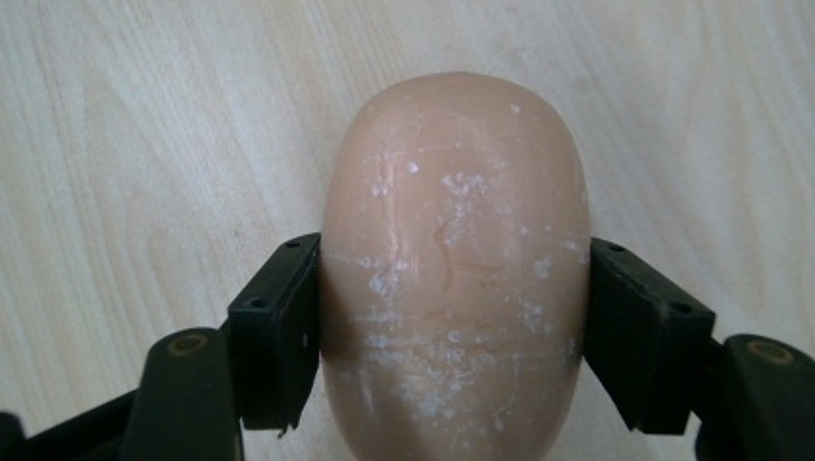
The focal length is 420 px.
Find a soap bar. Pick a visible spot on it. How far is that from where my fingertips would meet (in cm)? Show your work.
Where the fingertips would meet: pixel (439, 254), depth ≈ 11.2 cm
Soap bar: pixel (454, 250), depth ≈ 7.2 cm
Forward = object depth - fingertip depth = 7.2 - 11.2 = -4.0 cm
Right of the fingertips ≈ -0.1 cm
Down from the fingertips ≈ -0.3 cm
Distance = √(forward² + right² + down²) = √((-4.0)² + (-0.1)² + (-0.3)²) = 4.0 cm
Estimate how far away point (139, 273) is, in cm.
13.0
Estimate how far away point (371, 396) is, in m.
0.076
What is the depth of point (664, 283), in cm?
7.3
